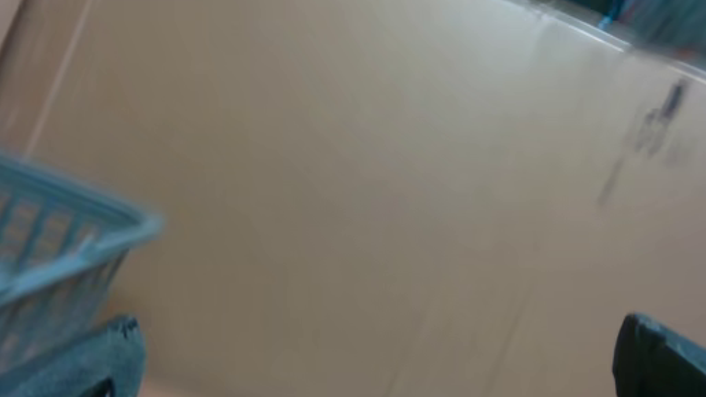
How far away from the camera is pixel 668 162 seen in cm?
68.0

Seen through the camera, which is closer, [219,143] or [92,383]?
[92,383]

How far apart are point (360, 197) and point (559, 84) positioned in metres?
0.354

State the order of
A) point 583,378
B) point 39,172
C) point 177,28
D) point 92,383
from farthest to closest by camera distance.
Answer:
point 583,378
point 177,28
point 39,172
point 92,383

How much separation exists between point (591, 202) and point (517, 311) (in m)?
0.207

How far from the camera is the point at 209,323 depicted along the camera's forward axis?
0.688 metres

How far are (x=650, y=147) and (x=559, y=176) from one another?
0.155 m

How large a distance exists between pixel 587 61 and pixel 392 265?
438 mm

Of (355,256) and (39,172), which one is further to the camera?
(355,256)

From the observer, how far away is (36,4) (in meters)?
0.657

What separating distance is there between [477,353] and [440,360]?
0.059m

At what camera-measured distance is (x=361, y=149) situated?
0.673m

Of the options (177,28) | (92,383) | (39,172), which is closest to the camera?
(92,383)

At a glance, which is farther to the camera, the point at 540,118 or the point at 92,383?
the point at 540,118

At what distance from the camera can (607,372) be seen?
3.49 inches

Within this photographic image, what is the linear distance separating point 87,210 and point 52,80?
331 millimetres

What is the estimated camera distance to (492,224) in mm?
683

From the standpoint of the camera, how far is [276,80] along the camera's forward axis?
666 millimetres

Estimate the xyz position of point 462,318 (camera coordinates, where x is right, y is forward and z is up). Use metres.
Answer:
(0.170, 0.693, -0.185)

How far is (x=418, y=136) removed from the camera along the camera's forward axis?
67.3 centimetres

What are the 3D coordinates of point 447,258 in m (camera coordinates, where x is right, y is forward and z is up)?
(0.145, 0.686, -0.093)

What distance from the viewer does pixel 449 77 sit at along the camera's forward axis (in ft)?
2.190

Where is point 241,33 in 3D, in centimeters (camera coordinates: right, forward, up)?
(-16.7, 66.3, 24.6)
